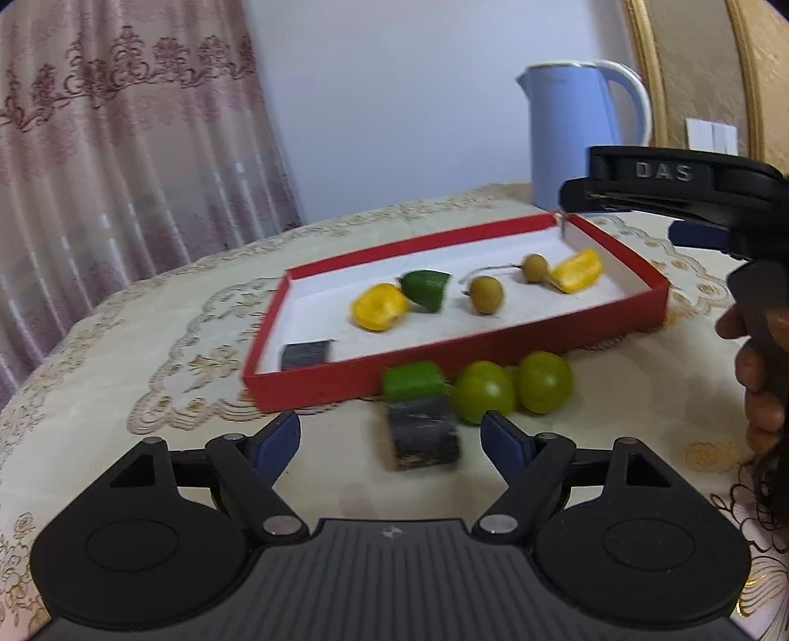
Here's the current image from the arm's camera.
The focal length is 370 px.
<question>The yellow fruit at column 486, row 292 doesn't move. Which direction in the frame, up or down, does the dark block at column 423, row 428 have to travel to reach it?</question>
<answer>Up.</answer>
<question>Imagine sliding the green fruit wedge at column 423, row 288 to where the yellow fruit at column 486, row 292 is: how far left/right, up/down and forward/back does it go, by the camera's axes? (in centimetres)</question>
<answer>Right 4.8 cm, down 0.4 cm, back 1.4 cm.</answer>
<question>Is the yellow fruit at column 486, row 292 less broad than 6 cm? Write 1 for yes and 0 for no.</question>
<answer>1</answer>
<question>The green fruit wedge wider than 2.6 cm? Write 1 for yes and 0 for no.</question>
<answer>1</answer>
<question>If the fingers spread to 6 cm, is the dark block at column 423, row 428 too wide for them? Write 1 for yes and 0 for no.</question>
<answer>0</answer>
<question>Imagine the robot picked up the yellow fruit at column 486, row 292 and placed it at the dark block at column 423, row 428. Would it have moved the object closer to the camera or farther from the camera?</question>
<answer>Closer.</answer>
